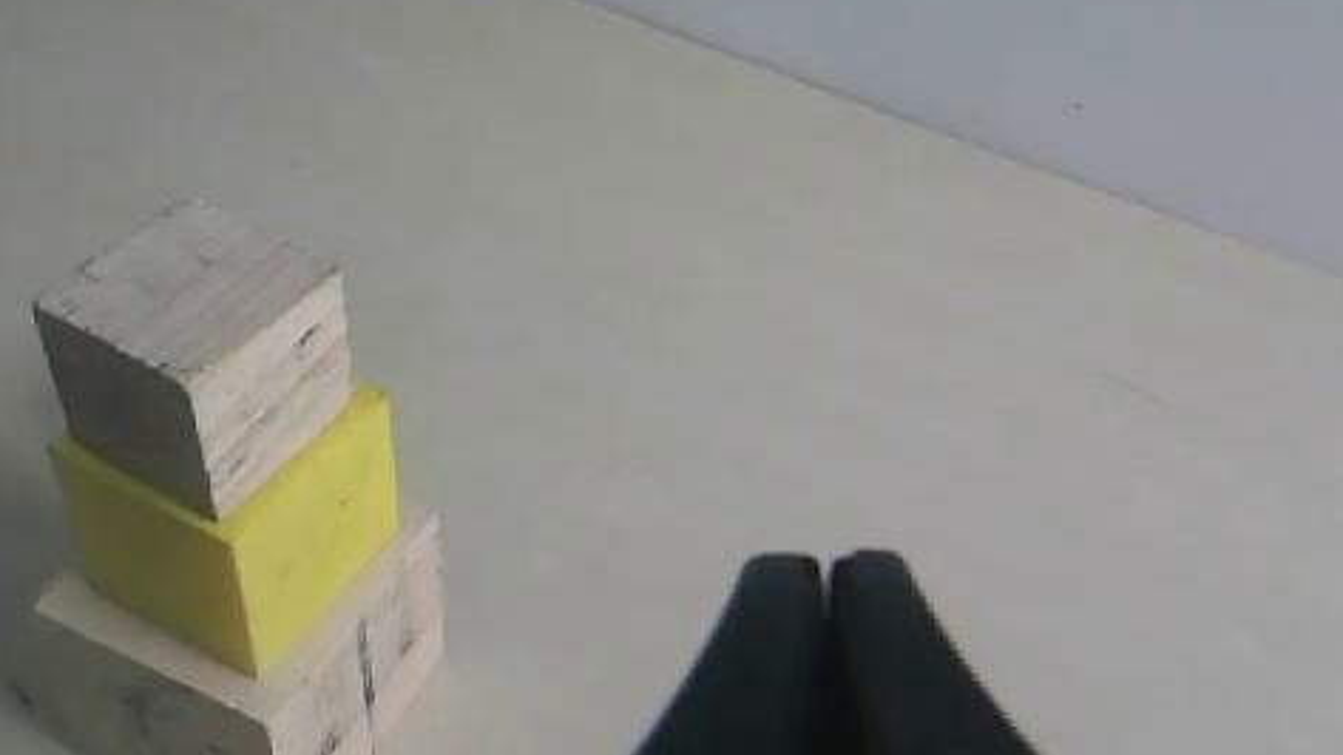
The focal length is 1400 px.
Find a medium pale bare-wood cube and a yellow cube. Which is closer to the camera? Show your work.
Medium pale bare-wood cube: at (197, 344), depth ≈ 32.6 cm
Yellow cube: at (234, 586), depth ≈ 36.0 cm
Compare the depths: 32.6 < 36.0
Closer to the camera: medium pale bare-wood cube
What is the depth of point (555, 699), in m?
0.477
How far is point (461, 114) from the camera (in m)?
0.712
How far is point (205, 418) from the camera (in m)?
0.328
